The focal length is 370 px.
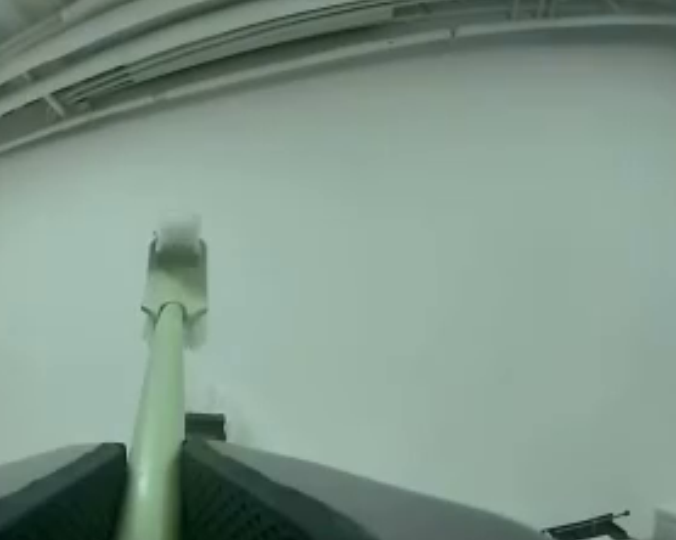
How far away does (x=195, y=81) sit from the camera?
61.56 inches

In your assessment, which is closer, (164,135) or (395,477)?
(395,477)

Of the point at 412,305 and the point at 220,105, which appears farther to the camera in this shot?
the point at 220,105

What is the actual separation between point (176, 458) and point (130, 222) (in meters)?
1.569

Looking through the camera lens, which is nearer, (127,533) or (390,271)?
(127,533)

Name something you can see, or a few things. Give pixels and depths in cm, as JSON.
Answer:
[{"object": "handle", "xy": [144, 473], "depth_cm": 8.9}]

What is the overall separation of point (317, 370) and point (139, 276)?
0.780 metres

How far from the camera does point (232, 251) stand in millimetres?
1365

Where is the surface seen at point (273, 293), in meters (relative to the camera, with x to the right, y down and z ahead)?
(-0.221, 0.082, 1.318)

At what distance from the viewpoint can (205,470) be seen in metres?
0.087

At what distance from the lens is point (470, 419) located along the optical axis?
3.943 ft

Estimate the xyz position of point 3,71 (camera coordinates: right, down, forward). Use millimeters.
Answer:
(-1415, -963, 1066)

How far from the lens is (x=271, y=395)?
1204 millimetres

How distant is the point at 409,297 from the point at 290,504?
1277 millimetres

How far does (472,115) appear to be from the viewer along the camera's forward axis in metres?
1.572

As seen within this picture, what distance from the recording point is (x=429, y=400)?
1219 millimetres

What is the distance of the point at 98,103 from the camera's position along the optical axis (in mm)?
1537

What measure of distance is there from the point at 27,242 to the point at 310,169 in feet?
4.661
